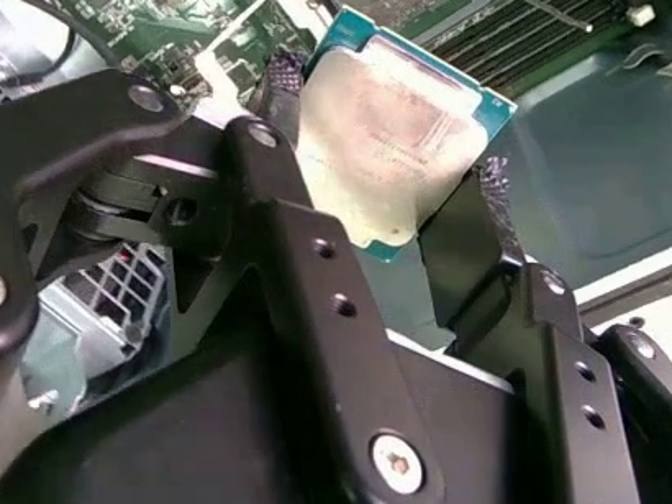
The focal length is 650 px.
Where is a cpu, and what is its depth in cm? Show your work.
Pixel: (390, 142)
Edges: (301, 92), (455, 186)
Size in pixels = sqrt((455 - 301)^2 + (186 - 92)^2) = 180 px
True size: about 4.2 cm
Distance = focal length * true size / size in pixels = 650 * 4.2 / 180 = 15.2 cm
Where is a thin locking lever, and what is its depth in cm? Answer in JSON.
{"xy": [556, 13], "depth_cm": 31.1}
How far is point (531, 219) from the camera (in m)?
0.271
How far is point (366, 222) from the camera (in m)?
0.156
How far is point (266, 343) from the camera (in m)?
0.077
